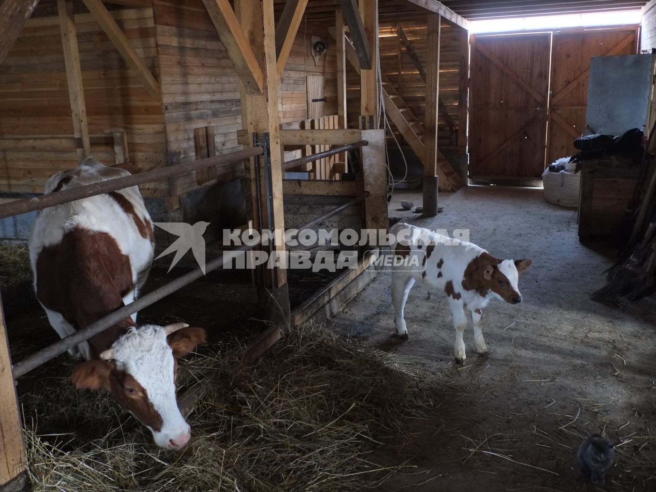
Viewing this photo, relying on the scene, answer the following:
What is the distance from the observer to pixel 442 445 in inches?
127

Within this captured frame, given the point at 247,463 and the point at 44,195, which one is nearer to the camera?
the point at 44,195

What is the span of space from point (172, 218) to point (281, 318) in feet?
9.87

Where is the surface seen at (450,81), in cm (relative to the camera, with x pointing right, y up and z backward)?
(241, 325, -1201)

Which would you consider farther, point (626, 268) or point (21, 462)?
point (626, 268)

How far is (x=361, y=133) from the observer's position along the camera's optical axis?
237 inches

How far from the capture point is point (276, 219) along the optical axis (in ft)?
14.0

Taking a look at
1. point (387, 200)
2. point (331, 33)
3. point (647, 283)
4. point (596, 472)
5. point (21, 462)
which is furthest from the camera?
point (331, 33)

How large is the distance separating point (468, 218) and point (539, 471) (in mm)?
6223

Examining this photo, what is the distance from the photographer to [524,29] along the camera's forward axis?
1183 cm

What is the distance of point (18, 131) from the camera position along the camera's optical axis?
7157 mm

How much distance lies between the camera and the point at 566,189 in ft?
31.3

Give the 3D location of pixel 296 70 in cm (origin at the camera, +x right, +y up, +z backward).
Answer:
(-53, 291, -1002)

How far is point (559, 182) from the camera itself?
9617mm

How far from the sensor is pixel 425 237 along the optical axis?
4502 mm

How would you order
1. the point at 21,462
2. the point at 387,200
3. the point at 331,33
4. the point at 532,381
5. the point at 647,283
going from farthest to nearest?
1. the point at 331,33
2. the point at 387,200
3. the point at 647,283
4. the point at 532,381
5. the point at 21,462

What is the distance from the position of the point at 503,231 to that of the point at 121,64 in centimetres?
512

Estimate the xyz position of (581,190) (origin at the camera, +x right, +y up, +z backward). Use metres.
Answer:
(3.06, 0.67, -7.39)

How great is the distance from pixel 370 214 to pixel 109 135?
3.09 metres

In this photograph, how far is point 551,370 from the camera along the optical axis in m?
4.10

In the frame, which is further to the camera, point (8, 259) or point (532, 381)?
point (8, 259)

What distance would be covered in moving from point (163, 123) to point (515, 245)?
431 cm

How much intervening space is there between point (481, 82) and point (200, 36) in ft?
22.7
